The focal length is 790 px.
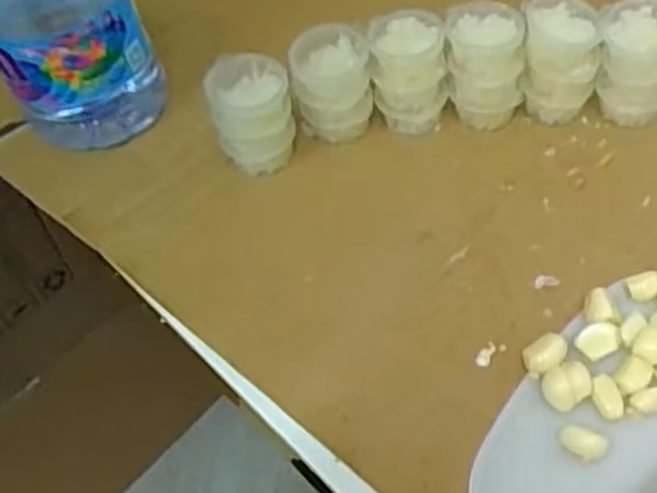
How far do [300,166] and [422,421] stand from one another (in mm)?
216

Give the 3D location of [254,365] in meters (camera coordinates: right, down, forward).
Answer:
(-0.041, 0.069, 0.470)

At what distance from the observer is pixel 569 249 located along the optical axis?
18.80 inches

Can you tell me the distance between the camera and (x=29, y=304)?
0.99 m

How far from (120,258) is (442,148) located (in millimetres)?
227

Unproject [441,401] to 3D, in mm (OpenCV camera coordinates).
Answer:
(63, 85, 428)

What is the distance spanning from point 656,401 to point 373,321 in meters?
0.17

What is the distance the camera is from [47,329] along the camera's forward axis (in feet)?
3.44

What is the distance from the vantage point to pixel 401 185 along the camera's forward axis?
539mm

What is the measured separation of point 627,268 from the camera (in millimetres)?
464

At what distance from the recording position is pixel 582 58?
1.664ft

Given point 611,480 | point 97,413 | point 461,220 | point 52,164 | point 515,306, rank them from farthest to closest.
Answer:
point 97,413
point 52,164
point 461,220
point 515,306
point 611,480

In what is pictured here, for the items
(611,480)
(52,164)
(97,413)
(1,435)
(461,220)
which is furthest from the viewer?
(97,413)

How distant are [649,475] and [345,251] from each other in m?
0.23

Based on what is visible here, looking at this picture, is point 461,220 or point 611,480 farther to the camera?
point 461,220

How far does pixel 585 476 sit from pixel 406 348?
121mm

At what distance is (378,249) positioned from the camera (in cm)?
50.8

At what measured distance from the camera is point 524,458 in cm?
39.7

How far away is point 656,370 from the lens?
1.337 ft

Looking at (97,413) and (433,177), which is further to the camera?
(97,413)

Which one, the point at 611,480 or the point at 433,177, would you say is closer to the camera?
the point at 611,480

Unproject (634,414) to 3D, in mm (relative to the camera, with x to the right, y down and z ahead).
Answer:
(161, 88, 399)

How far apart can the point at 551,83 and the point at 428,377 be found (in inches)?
8.54
